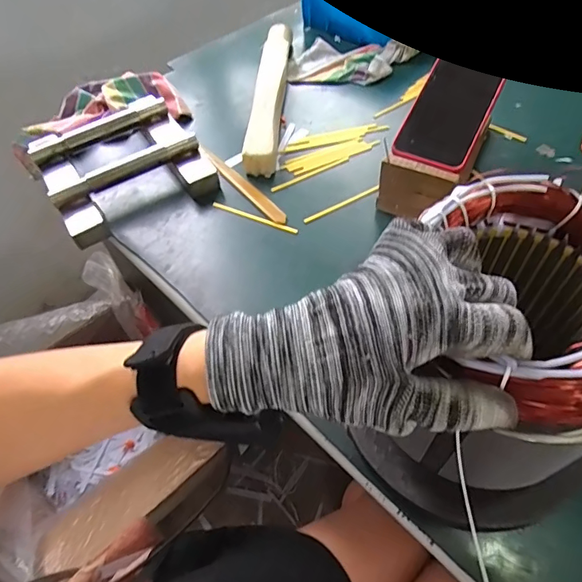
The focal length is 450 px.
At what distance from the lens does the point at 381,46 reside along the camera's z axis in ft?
2.298

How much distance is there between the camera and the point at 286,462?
1042 mm

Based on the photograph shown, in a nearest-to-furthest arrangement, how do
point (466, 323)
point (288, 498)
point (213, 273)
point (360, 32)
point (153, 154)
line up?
point (466, 323) → point (213, 273) → point (153, 154) → point (360, 32) → point (288, 498)

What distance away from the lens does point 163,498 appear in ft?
2.233

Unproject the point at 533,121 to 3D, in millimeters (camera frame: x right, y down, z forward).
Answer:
(315, -220, 584)

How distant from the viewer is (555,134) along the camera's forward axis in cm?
56.3

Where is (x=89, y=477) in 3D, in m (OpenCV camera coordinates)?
(-0.390, 0.360, 0.870)

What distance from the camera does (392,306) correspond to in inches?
7.66

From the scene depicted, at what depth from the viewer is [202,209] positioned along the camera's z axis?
21.00 inches

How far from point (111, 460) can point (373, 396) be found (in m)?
0.841

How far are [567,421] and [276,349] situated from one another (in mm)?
143

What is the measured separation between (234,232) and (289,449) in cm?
70.7

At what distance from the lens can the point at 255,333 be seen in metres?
0.213

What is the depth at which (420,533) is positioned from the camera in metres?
0.326

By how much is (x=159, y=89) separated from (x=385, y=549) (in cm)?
66.3

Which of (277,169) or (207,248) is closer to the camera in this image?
(207,248)

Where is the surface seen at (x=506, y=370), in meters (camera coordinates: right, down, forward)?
(0.098, 0.036, 0.204)

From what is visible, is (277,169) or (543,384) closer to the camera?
(543,384)

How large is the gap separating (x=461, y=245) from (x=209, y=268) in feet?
1.020

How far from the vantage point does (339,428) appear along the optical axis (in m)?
0.361

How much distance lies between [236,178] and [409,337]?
0.395 meters

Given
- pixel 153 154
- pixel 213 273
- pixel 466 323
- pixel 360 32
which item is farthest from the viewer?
pixel 360 32

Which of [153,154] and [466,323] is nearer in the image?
[466,323]
